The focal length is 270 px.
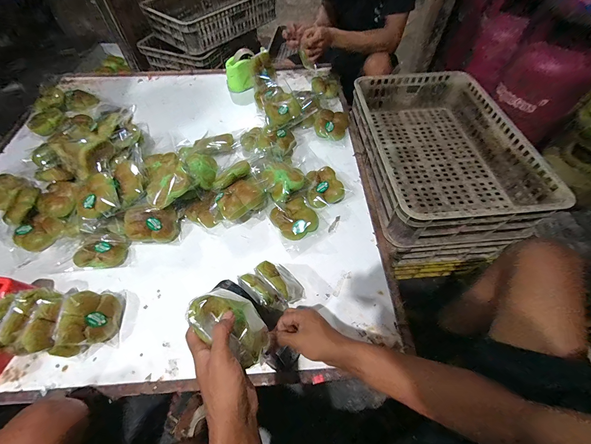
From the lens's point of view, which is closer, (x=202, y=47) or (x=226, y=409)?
(x=226, y=409)

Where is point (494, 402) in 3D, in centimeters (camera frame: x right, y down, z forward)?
(25.6, 23.3, 34.3)

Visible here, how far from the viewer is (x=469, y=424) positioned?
1.180ft

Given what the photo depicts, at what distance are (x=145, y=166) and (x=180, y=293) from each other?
37.5 centimetres

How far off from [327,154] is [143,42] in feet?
4.050

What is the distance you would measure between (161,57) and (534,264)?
163.8cm

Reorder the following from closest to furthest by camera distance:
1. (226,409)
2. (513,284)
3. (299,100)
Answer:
(226,409)
(513,284)
(299,100)

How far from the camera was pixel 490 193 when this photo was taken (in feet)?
2.603

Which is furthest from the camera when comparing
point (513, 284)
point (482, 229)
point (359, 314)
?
point (482, 229)

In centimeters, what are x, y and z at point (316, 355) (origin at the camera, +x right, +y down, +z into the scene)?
(3.4, 21.6, 43.0)

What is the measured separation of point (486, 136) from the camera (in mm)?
834

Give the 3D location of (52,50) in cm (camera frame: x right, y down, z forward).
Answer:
(-141.5, -99.5, 155.0)

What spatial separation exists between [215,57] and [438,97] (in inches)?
41.20

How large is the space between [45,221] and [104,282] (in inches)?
9.74

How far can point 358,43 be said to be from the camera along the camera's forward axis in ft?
3.079

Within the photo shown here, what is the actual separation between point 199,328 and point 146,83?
1150 mm

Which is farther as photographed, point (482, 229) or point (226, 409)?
point (482, 229)

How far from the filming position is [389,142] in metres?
0.925

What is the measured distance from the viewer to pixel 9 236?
68.9 cm

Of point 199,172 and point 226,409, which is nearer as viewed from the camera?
point 226,409

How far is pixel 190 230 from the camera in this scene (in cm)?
71.2

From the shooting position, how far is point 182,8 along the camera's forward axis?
141.8 cm

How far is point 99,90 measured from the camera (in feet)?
3.459
